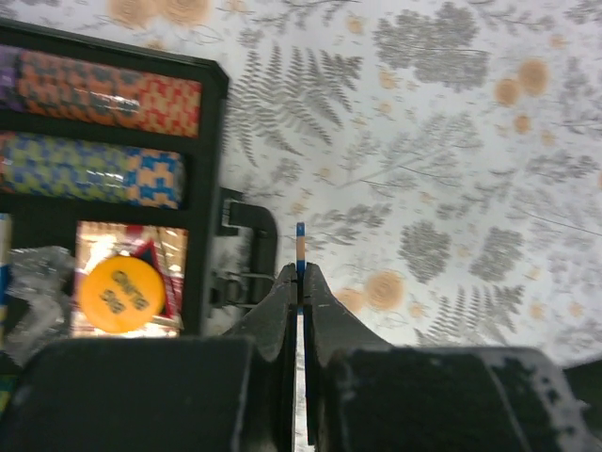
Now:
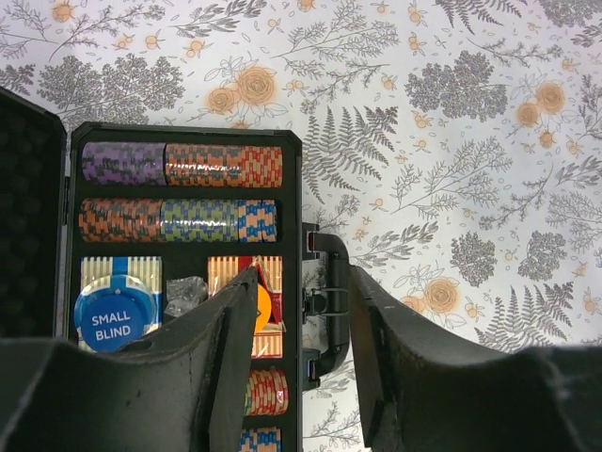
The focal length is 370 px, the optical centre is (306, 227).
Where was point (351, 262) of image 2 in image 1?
[282, 242]
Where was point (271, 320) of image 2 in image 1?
[162, 313]
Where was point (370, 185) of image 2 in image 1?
[316, 151]
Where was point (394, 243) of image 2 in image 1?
[337, 224]
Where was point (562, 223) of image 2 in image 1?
[523, 221]
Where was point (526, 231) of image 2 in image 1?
[485, 225]
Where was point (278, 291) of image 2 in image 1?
[177, 275]
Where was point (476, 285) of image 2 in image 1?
[423, 282]
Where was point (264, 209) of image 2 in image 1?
[167, 164]
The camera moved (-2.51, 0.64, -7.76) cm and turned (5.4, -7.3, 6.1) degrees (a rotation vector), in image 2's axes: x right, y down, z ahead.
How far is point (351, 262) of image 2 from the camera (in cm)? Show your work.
Same point in image 1: (282, 242)
Lens distortion: small
Corrected for the turn = (282, 242) rotated by (-5.4, 7.3, -6.1) degrees = (333, 277)
Parallax in x = 333 - 351 = -18 px
Pixels from centre = 333 - 306 = 27 px
Depth = (focal length × move right - pixels from centre × move ahead) / parallax = (370 × (-2.51) - 27 × (-7.76)) / (-18) = (-928.7 - (-209.52)) / (-18) = -719.18 / (-18) = 40.0 cm
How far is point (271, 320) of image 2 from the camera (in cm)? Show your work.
Same point in image 1: (162, 313)
Lens distortion: small
Corrected for the turn = (162, 313) rotated by (-5.4, 7.3, -6.1) degrees = (222, 359)
Parallax in x = 222 - 271 = -49 px
Pixels from centre = 222 - 306 = -84 px
Depth = (focal length × move right - pixels from centre × move ahead) / parallax = (370 × (-2.51) - (-84) × (-7.76)) / (-49) = (-928.7 - 651.84) / (-49) = -1580.54 / (-49) = 32.3 cm
